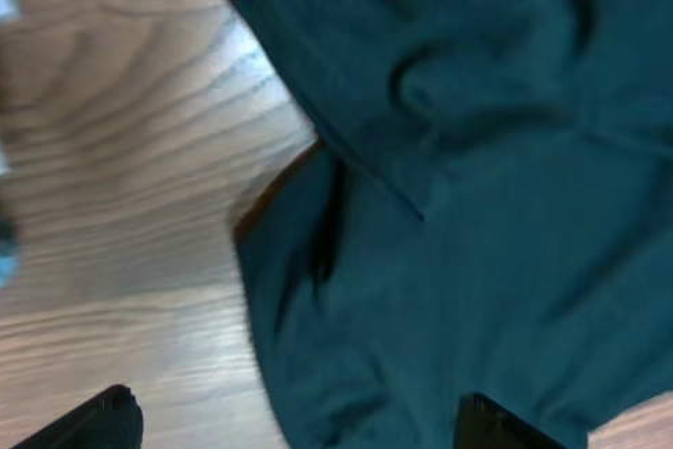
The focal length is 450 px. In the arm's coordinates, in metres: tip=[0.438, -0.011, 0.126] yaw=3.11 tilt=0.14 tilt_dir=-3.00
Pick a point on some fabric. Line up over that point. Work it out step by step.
Fabric: pixel (488, 254)
Going straight down, the gripper lands at: (257, 202)
Offset right in the picture ≈ 0.126 m
Offset up in the picture ≈ -0.035 m
Picture right, in the arm's axes = (cos(yaw), sin(yaw)) = (cos(3.11), sin(3.11)) = (-1.000, 0.032)
Picture up, in the arm's axes = (-sin(yaw), cos(yaw)) = (-0.032, -1.000)
Move = offset right × picture right + offset up × picture up = 0.126 × (-1.000, 0.032) + (-0.035) × (-0.032, -1.000) = (-0.125, 0.039) m
Target = tip + move = (0.438, -0.011) + (-0.125, 0.039) = (0.313, 0.028) m
Distance to move = √((-0.125)² + 0.039²) = 0.131 m
Lined up before moving (within 0.02 m)? 0.131 ≥ 0.02, so no
